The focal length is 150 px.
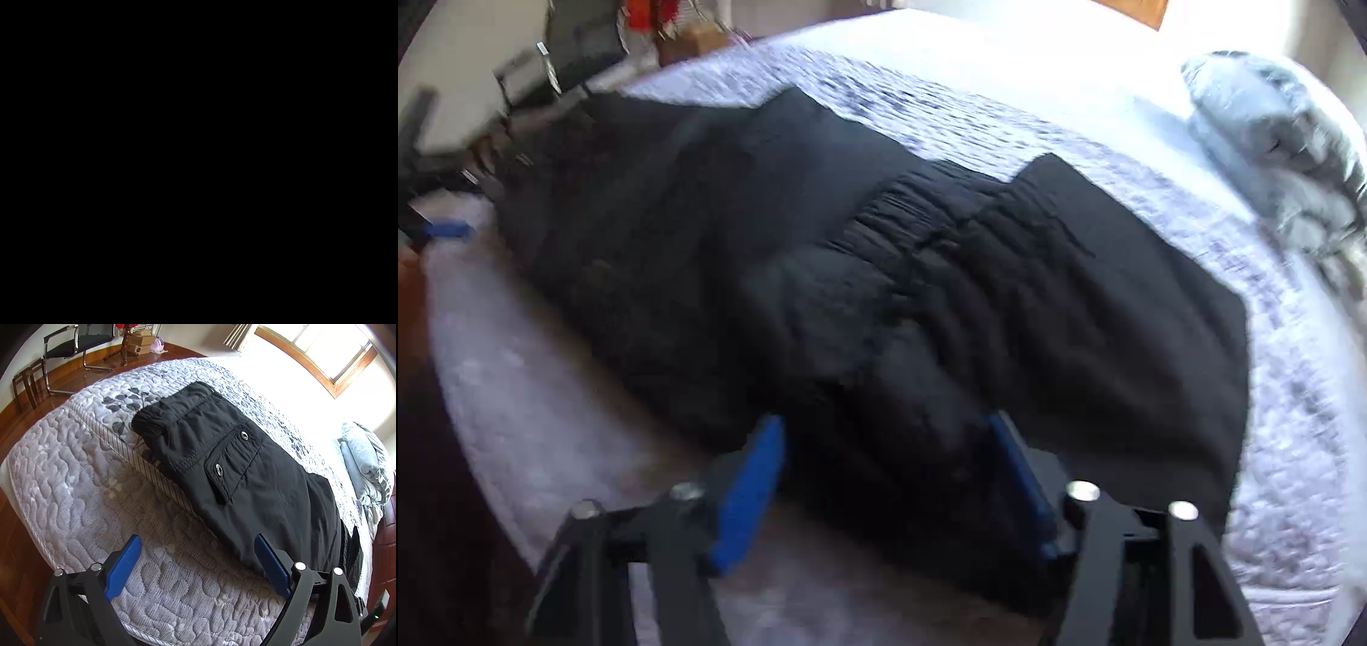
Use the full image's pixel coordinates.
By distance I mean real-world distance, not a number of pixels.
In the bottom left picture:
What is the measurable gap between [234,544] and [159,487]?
109mm

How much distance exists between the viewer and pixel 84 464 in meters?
0.155

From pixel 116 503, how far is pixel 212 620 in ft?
0.603

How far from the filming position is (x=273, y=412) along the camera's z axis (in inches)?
18.31

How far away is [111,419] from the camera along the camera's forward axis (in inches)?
7.47

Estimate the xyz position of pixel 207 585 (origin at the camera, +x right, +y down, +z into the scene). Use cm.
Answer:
(1.2, 11.0, 15.7)

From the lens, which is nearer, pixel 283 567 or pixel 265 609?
pixel 283 567

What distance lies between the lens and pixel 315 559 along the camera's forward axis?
0.177 meters

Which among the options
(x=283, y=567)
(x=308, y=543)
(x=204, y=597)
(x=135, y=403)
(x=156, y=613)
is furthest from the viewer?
(x=135, y=403)

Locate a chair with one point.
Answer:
(74,341)

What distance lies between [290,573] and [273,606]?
7.20 inches

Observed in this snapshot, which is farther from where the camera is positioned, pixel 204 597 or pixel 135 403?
pixel 135 403

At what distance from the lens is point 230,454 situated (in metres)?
0.173

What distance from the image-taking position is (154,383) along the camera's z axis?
0.269 m

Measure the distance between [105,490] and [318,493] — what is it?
14.17 inches

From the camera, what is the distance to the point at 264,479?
187mm

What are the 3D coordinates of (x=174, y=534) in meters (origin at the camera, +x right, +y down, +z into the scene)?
(-0.027, 0.047, 0.168)

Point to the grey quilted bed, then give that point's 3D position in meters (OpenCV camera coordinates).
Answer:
[74, 472], at (-0.159, -0.026, 0.145)

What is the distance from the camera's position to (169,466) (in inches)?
5.54
